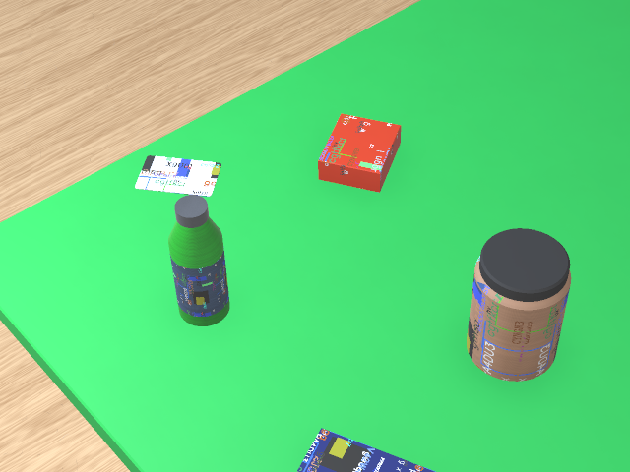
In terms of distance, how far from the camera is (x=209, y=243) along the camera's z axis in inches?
42.06

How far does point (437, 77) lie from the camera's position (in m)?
1.401

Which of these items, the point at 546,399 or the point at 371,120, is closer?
the point at 546,399

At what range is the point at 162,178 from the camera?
4.217 ft

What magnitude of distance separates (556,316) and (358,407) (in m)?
0.197

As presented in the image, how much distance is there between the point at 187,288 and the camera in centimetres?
110.1

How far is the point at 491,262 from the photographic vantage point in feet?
3.340

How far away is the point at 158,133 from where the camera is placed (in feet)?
8.243

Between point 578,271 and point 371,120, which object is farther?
point 371,120

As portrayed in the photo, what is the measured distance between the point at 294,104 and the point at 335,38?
1.401m

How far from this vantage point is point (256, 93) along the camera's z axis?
1386 millimetres

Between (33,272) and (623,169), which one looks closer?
(33,272)

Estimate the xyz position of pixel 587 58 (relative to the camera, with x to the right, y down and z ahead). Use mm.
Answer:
(331, -216, 1421)

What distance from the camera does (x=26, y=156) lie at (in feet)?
8.096

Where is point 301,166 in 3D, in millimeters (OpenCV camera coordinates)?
(-15, -77, 1296)

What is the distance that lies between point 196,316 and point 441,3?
0.603 meters

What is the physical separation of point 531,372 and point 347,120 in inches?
14.98
